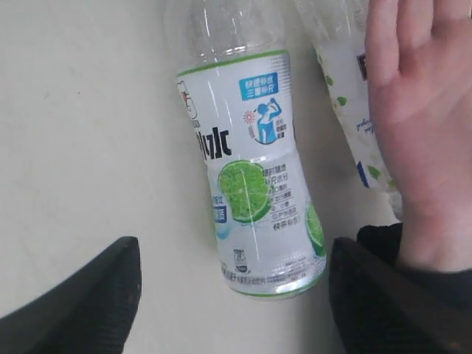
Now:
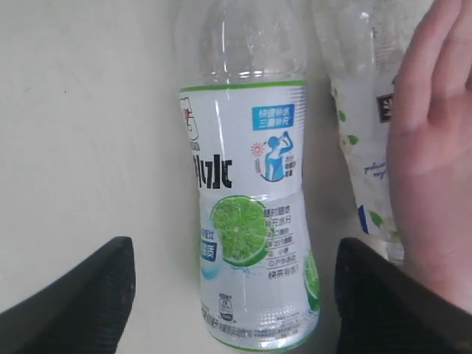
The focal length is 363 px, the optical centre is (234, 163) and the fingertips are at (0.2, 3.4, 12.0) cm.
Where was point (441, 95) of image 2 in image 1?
[408, 47]
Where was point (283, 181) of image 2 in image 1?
[276, 143]
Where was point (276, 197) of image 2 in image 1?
[272, 157]
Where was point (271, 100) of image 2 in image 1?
[255, 71]
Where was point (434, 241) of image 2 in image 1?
[422, 180]
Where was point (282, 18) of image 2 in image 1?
out of view
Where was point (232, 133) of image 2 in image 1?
[224, 106]
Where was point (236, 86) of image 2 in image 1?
[223, 63]
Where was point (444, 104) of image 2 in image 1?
[412, 55]
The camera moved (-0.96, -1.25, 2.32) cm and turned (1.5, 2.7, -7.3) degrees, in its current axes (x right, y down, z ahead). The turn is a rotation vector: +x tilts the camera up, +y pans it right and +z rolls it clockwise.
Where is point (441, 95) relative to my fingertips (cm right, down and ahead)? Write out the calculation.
In image 1: (408, 47)
Lens distortion: small
Corrected for the turn = (408, 47) rotated by (-1.5, -2.7, 7.3) degrees = (399, 81)
Parallax in x = 399 - 441 = -42 px
Pixels from centre = 399 - 234 = 165 px
Depth = (focal length × move right - pixels from centre × move ahead) / parallax = (363 × (-0.96) - 165 × 2.32) / (-42) = (-348.48 - 382.8) / (-42) = -731.28 / (-42) = 17.4 cm
Right of the camera = (x - centre x) × depth / focal length = (441 - 234) × 17.4 / 363 = 9.9 cm
Down from the camera = (y - centre y) × depth / focal length = (95 - 163) × 17.4 / 363 = -3.3 cm
Offset = (right, down, depth) - fingertips = (9.9, -3.3, 17.4) - (0.2, 3.4, 12.0) = (9.7, -6.7, 5.4) cm
If I closed now, would that point be between the fingertips? no
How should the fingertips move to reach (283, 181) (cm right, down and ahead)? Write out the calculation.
In image 1: (276, 143)
Lens distortion: small
Corrected for the turn = (276, 143) rotated by (-1.5, -2.7, 7.3) degrees = (260, 157)
Parallax in y = 157 - 181 = -24 px
Pixels from centre = 157 - 163 = -6 px
Depth = (focal length × move down - pixels from centre × move ahead) / parallax = (363 × (-1.25) - (-6) × 2.32) / (-24) = (-453.75 - (-13.92)) / (-24) = -439.83 / (-24) = 18.3 cm
Right of the camera = (x - centre x) × depth / focal length = (283 - 234) × 18.3 / 363 = 2.5 cm
Down from the camera = (y - centre y) × depth / focal length = (181 - 163) × 18.3 / 363 = 0.9 cm
Offset = (right, down, depth) - fingertips = (2.5, 0.9, 18.3) - (0.2, 3.4, 12.0) = (2.3, -2.5, 6.3) cm
If I closed now, would that point be between the fingertips? no
